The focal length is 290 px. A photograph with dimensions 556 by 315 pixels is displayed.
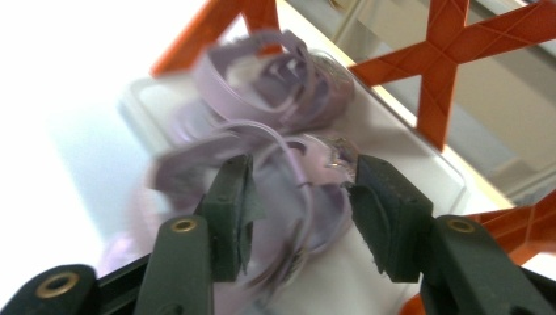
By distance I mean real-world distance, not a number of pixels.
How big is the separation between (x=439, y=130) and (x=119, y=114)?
30.6cm

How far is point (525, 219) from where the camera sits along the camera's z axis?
153mm

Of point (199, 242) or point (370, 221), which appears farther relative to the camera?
point (370, 221)

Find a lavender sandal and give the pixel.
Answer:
(282, 163)

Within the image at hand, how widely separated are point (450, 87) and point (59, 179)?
333 millimetres

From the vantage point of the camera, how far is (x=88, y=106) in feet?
0.626

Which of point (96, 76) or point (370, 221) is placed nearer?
point (370, 221)

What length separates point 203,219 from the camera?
7.0cm

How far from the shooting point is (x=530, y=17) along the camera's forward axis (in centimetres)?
22.6

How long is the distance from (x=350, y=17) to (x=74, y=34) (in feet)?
5.877

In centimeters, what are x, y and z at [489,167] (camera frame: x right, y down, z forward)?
(120.4, 5.7, 160.5)

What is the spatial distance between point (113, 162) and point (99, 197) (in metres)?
0.025

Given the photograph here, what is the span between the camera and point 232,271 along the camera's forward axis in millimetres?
72

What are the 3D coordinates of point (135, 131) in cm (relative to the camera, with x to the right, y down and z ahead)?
(-9.6, -1.7, 19.1)

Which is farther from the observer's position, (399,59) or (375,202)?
(399,59)

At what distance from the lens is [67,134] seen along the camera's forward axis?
0.174 m

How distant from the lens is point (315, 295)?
0.162 meters

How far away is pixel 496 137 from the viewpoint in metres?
1.528
